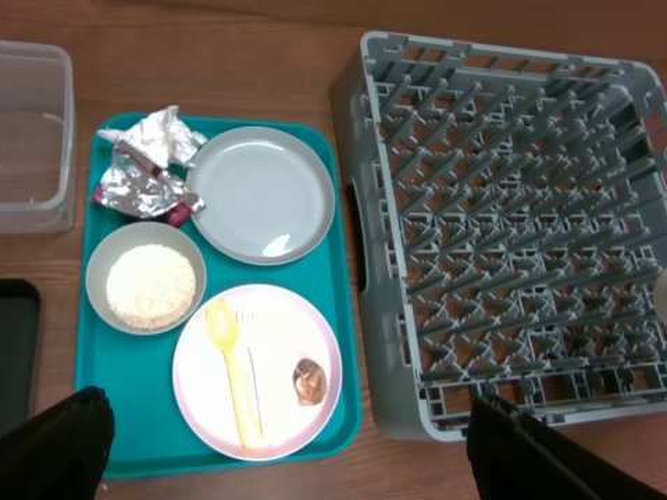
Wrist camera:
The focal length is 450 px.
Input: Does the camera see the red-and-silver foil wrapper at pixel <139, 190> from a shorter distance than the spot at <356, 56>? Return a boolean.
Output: True
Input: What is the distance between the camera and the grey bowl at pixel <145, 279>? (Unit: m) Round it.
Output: 0.48
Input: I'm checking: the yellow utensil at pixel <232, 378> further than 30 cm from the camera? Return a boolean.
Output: True
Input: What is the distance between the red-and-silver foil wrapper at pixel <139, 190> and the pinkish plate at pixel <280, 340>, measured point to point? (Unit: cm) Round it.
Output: 23
